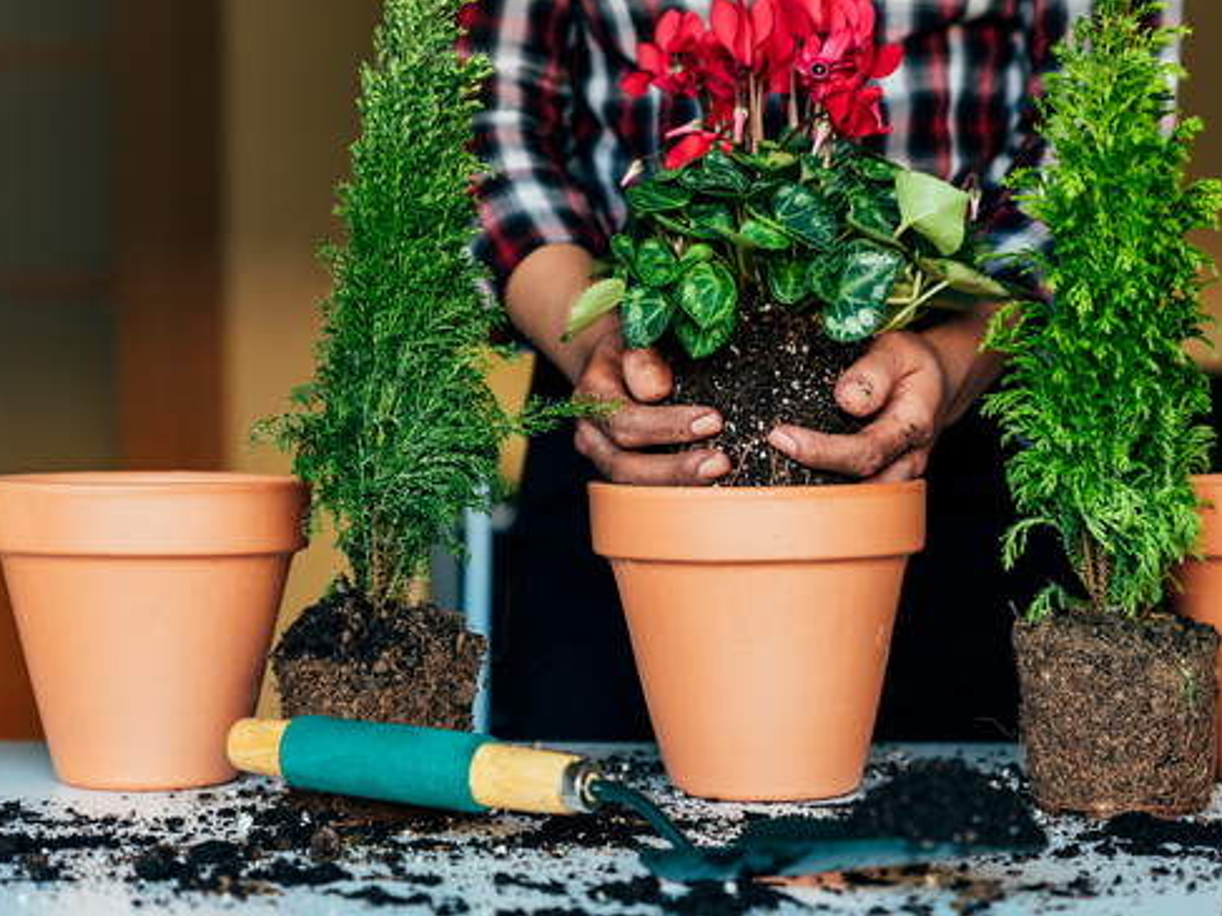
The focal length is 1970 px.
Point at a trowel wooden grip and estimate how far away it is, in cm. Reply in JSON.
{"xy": [412, 766], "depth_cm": 82.6}
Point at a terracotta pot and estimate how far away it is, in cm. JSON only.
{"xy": [761, 626], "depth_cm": 88.3}
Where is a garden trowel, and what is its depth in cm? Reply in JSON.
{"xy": [565, 794], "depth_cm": 81.2}
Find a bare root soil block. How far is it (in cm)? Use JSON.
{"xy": [1117, 711], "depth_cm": 86.3}
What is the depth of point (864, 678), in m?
0.910
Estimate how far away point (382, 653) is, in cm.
88.7
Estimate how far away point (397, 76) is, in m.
0.898
